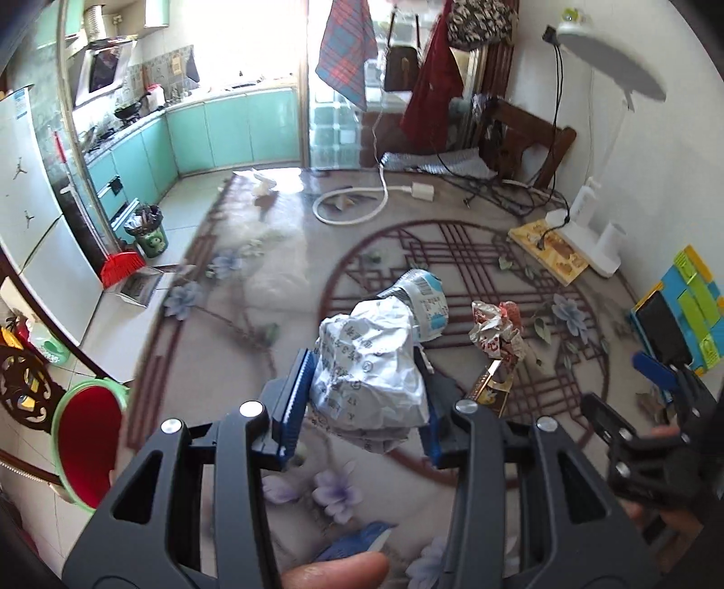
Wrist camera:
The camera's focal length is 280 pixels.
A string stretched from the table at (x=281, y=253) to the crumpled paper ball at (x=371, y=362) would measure thirty-three centimetres.
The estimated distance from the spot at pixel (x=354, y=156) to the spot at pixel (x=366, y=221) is seventy-seven centimetres.
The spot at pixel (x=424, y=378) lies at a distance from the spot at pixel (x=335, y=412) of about three centimetres.
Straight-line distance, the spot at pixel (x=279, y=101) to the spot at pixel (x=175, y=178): one hundred twenty-seven centimetres.
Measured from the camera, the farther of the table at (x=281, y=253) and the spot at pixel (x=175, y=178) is the spot at pixel (x=175, y=178).
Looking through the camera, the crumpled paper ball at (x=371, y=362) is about ten centimetres away.
